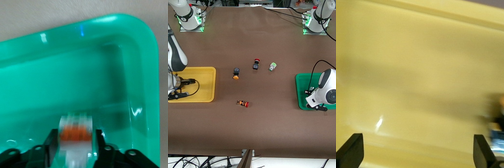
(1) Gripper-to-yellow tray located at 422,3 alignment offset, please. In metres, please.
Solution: 0.001 right, 0.124 up
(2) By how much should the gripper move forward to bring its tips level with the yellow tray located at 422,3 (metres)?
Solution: 0.036
